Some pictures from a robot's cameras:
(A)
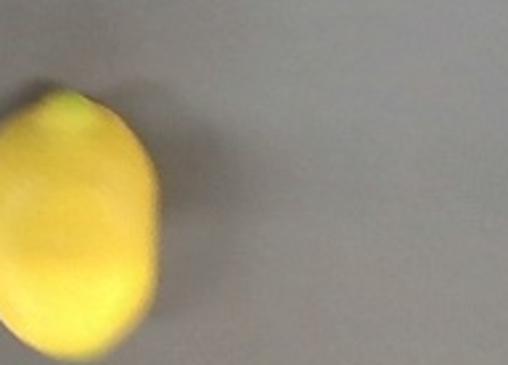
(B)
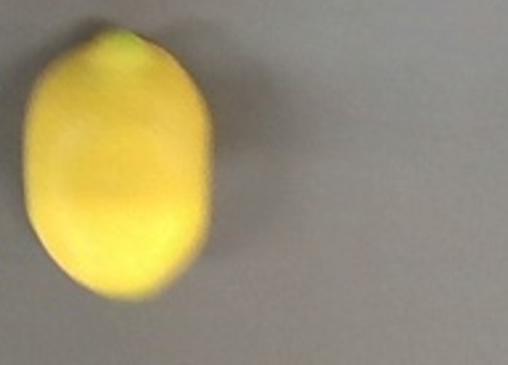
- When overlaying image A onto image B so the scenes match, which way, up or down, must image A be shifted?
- Up
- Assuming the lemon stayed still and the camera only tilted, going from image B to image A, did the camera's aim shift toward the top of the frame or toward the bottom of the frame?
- Toward the top of the frame
